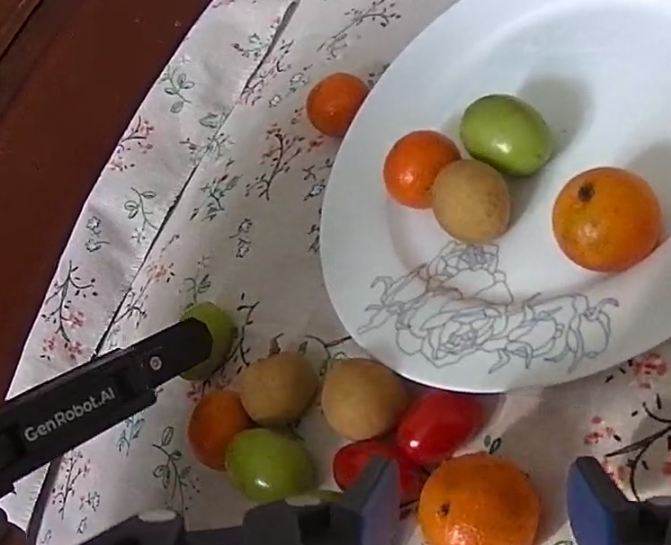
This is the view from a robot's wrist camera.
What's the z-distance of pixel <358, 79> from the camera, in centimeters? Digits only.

32.4

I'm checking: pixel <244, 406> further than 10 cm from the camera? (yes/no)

yes

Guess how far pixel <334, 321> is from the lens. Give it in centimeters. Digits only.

26.6

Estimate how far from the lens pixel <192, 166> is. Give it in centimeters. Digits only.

43.6

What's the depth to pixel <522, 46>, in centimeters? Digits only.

26.3

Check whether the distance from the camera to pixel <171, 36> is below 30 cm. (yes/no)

no

